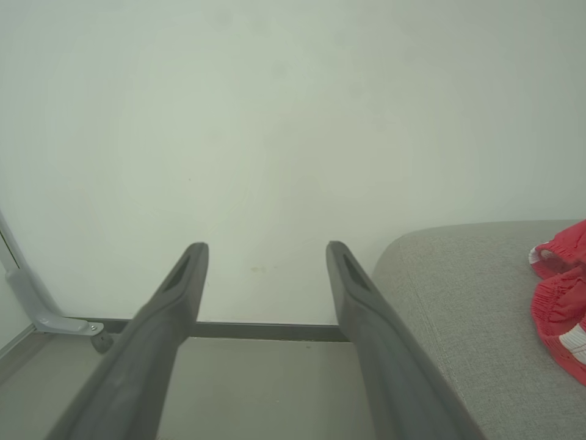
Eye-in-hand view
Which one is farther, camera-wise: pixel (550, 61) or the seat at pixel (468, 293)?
pixel (550, 61)
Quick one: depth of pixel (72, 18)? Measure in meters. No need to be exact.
about 0.49m
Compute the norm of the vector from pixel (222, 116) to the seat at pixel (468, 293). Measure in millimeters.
about 458mm
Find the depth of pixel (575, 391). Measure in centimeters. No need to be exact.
about 21cm
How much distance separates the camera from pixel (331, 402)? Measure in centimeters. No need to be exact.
about 56cm
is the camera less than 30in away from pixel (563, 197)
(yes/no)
yes
